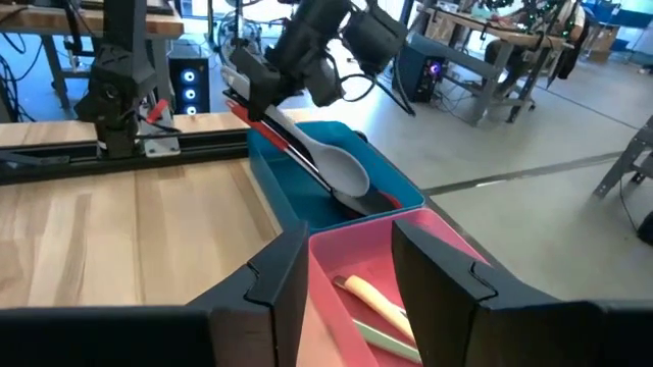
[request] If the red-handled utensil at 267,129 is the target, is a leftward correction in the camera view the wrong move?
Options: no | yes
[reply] no
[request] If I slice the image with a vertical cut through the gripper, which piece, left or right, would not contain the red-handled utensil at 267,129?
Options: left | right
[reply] right
